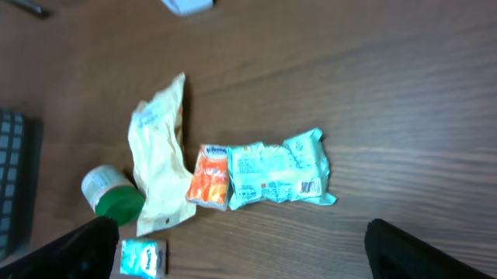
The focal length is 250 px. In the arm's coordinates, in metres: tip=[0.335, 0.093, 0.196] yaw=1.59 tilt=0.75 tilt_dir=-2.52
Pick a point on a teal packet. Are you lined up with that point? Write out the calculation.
Teal packet: at (278, 173)
Where the gripper would land if lowered vertically: (334, 199)
Gap right in the picture ≈ -0.057 m
Gap up in the picture ≈ 0.028 m
Picture right, in the arm's axes = (cos(yaw), sin(yaw)) = (cos(1.59), sin(1.59)) = (-0.019, 1.000)
Picture up, in the arm's axes = (-sin(yaw), cos(yaw)) = (-1.000, -0.019)
Move = gap right × picture right + gap up × picture up = -0.057 × (-0.019, 1.000) + 0.028 × (-1.000, -0.019) = (-0.027, -0.058) m
Target = tip + move = (0.335, 0.093) + (-0.027, -0.058) = (0.308, 0.035) m
Distance to move = √((-0.027)² + (-0.058)²) = 0.064 m
Lined up (within 0.02 m)? 0.064 ≥ 0.02, so no
